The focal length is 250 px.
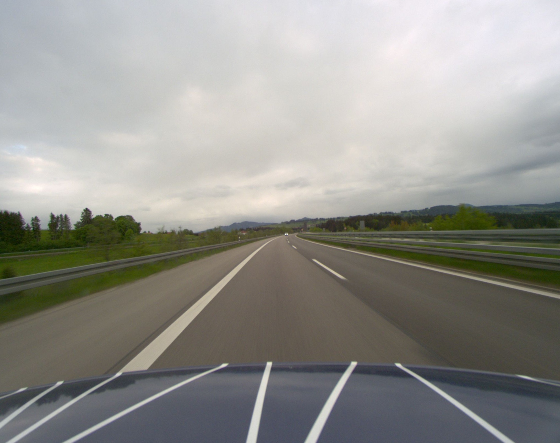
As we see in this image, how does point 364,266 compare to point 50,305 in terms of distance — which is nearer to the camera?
point 50,305

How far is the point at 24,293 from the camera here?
5.14 meters

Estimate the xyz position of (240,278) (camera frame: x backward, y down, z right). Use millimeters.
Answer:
(-9411, 2168, -1553)

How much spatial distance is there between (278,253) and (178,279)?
33.4 feet

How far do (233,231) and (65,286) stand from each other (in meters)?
67.8

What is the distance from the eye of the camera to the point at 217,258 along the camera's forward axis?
17.2 meters

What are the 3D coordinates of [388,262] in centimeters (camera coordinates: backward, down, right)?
(-1257, 203, 535)

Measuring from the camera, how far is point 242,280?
8.89 metres

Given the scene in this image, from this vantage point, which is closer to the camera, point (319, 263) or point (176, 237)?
point (319, 263)

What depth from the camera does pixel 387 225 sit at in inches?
2991

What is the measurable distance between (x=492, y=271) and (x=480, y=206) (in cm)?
4603

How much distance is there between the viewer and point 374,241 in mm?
19147

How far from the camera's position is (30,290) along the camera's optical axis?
17.4 ft

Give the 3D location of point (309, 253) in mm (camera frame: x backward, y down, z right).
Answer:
(-18464, 2392, 2123)

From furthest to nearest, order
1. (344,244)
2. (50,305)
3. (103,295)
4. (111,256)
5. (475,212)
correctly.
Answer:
(475,212) > (111,256) > (344,244) > (103,295) > (50,305)

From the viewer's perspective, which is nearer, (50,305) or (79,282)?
(50,305)

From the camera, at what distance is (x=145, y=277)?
9.74m

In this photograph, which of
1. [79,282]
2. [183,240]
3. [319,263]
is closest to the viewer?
[79,282]

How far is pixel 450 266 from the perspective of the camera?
9570 millimetres

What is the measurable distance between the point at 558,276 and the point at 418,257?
5.43 metres

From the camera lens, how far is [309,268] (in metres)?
11.0

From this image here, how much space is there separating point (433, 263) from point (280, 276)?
6.38 meters

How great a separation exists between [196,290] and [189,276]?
293 centimetres
